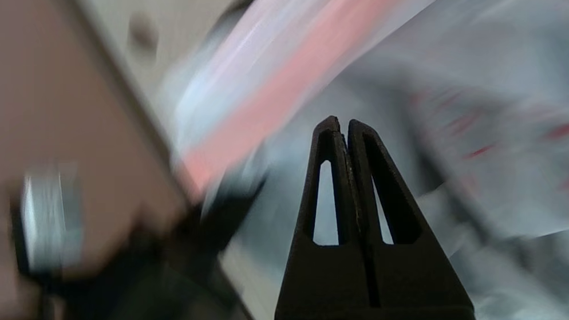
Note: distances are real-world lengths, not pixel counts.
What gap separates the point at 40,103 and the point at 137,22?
0.187 m

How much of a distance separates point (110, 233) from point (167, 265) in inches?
18.26

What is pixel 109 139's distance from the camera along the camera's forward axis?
2.156 ft

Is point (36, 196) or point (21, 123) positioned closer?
point (36, 196)

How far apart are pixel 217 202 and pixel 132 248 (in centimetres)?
6.1

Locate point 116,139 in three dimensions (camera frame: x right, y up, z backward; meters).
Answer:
(-0.290, 0.036, -0.666)

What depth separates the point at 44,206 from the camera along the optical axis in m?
0.221

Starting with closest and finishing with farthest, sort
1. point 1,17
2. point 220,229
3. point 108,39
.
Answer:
point 220,229 → point 1,17 → point 108,39

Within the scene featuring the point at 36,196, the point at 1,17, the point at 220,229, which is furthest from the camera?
the point at 1,17

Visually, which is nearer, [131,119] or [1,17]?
[1,17]

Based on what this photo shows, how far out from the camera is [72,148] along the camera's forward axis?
60.8 cm

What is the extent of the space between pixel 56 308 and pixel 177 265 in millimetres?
67

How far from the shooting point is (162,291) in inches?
9.26

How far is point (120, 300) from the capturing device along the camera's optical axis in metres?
0.228

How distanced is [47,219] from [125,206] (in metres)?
0.474

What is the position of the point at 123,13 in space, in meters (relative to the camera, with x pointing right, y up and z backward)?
(-0.254, 0.234, -0.600)

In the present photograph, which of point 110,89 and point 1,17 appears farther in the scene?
point 110,89

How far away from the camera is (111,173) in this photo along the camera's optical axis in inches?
25.80

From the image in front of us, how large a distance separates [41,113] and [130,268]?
452mm

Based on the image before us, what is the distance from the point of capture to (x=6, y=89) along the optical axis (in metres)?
0.546

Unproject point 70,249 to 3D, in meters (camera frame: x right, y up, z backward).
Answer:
(-0.124, -0.052, -0.228)

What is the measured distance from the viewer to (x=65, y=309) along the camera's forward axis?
0.224m

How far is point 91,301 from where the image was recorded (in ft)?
0.745
